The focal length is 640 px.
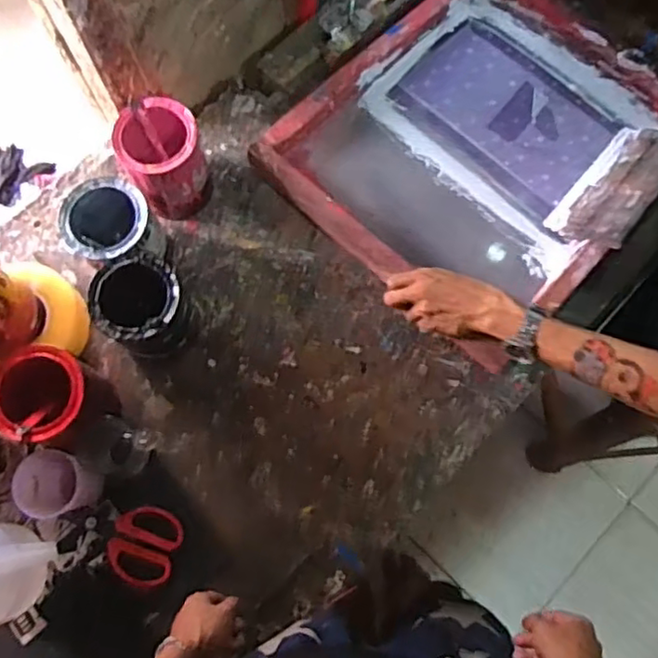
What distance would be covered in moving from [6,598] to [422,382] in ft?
1.84

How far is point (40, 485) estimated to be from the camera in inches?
30.55

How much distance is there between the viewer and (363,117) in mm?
957

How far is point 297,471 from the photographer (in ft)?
2.80

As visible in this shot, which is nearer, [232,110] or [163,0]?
[163,0]

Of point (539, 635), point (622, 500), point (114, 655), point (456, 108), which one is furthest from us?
point (622, 500)

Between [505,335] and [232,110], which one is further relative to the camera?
[232,110]

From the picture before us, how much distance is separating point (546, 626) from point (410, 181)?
23.39 inches

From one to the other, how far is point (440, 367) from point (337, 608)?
342 mm

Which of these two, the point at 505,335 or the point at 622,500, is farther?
the point at 622,500

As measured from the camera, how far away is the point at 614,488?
142.0cm

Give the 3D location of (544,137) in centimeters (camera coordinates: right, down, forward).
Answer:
(32.8, -29.3, 97.6)

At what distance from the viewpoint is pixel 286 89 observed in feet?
3.32

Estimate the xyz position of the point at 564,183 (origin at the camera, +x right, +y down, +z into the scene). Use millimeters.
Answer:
(354, -219, 963)

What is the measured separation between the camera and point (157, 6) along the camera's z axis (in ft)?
2.83

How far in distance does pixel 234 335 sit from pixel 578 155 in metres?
0.59

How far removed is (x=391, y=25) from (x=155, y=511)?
79.0 centimetres

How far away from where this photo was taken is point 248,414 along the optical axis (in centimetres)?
87.8

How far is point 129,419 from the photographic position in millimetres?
850

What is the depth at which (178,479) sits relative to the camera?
2.758 ft

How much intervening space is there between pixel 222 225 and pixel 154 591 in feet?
1.68

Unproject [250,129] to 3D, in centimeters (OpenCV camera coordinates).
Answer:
(-12.2, -30.9, 99.3)

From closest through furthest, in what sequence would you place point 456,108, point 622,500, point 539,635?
point 539,635 → point 456,108 → point 622,500
